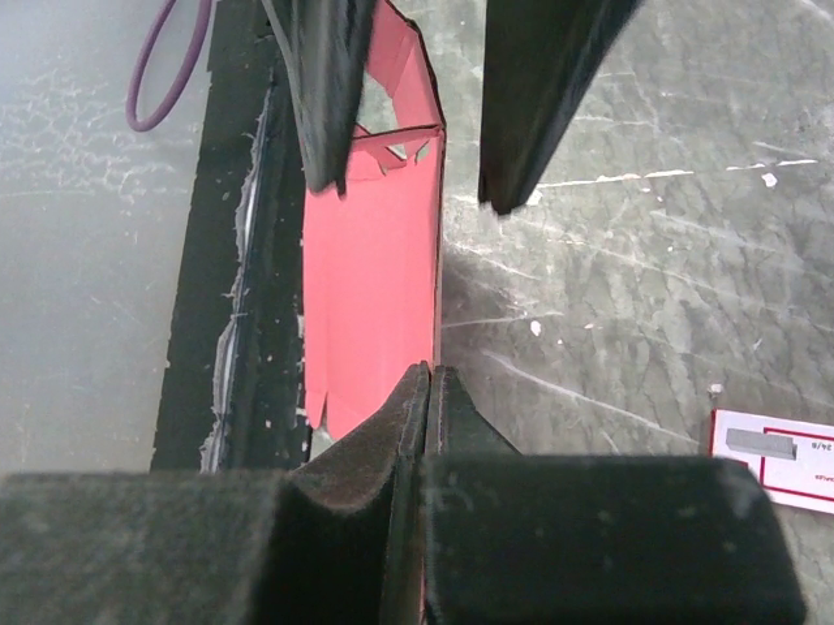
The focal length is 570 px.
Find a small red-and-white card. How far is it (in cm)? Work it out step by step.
Location: (817, 465)
Edge pixels: (794, 506), (806, 424)
Size in pixels = √((806 − 794)² + (506 − 424)²) = 83 px
Real size ≈ 3.6 cm
Depth = focal length × real size ÷ size in pixels = 570 × 3.6 ÷ 83 = 24.7 cm
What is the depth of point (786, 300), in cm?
27.4
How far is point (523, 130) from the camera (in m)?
0.12
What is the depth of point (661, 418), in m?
0.28
